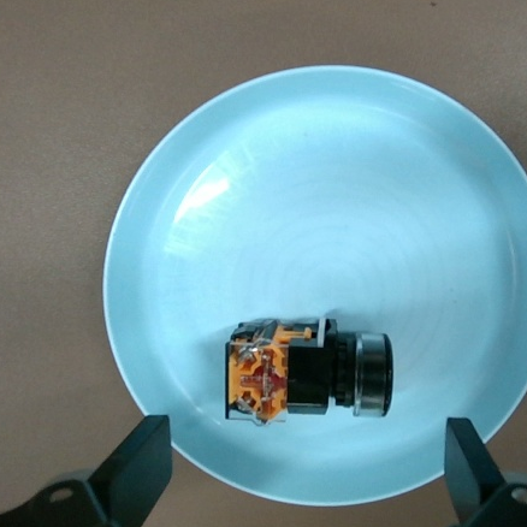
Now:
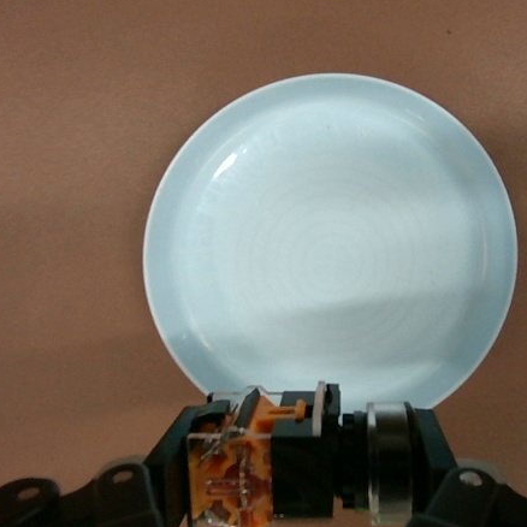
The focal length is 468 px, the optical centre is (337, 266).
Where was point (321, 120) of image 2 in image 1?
[297, 127]
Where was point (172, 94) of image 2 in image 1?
[120, 121]
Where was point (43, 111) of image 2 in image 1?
out of view
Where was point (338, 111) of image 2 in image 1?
[315, 113]
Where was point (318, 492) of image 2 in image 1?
moved
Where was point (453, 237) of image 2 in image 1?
[472, 244]
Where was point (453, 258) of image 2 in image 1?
[475, 268]
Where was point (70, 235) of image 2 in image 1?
[23, 300]
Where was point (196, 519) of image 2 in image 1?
moved
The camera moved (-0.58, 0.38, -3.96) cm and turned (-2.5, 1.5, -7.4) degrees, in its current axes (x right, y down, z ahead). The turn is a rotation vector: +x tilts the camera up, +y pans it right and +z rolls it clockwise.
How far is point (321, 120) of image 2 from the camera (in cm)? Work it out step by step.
Match in image 1: (297, 127)
Lens distortion: small
With the camera's turn undone = (297, 127) rotated by (2.5, -1.5, 7.4) degrees = (304, 99)
Shift in y = 99 - 120 = -21 px
Pixels from centre = 99 - 266 = -167 px
Depth = (focal length * move down - pixels from centre * move ahead) / shift = (468 * 0.38 - (-167) * (-3.96)) / (-21) = (177.84 - 661.32) / (-21) = -483.48 / (-21) = 23.0 cm
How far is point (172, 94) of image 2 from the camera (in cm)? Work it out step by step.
Match in image 1: (120, 121)
Lens distortion: small
With the camera's turn undone = (120, 121) rotated by (2.5, -1.5, 7.4) degrees = (124, 68)
Shift in x = 124 - 172 = -48 px
Pixels from centre = 124 - 337 = -213 px
Depth = (focal length * move right - pixels from centre * move ahead) / shift = (468 * (-0.58) - (-213) * (-3.96)) / (-48) = (-271.44 - 843.48) / (-48) = -1114.92 / (-48) = 23.2 cm
